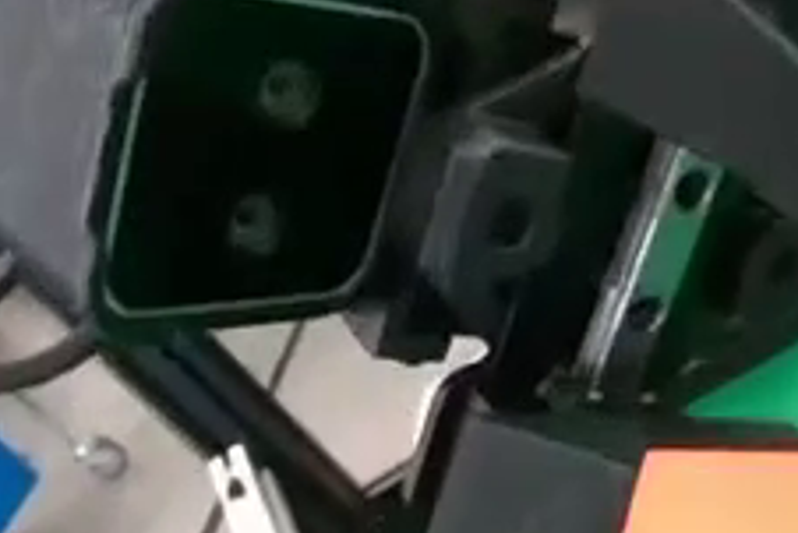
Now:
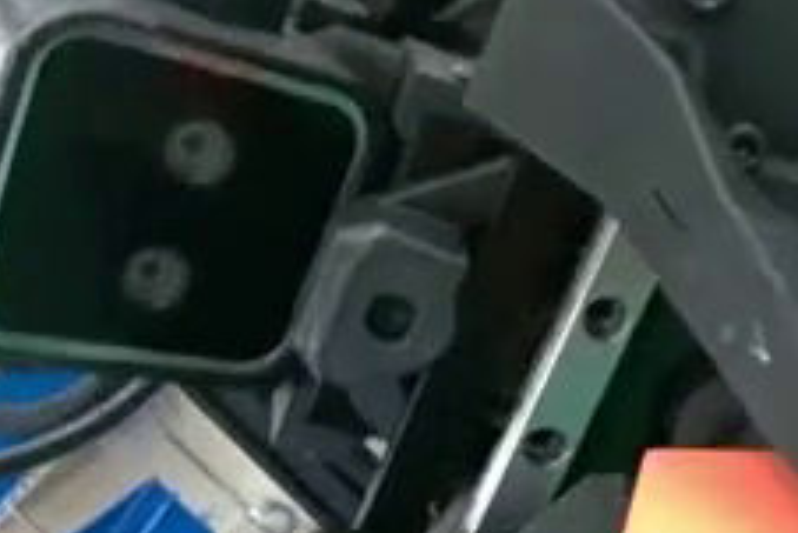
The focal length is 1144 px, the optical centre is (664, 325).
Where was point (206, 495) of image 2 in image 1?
[29, 433]
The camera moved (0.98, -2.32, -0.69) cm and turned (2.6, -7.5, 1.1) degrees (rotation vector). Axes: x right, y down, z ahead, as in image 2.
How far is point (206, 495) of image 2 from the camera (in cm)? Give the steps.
Match in image 1: (29, 433)
Lens distortion: small
Corrected for the turn = (29, 433) rotated by (-2.6, 7.5, -1.1) degrees = (212, 488)
Shift in y = 488 - 495 = -7 px, too small to triangulate
Depth by eye ≈ 352.7 cm
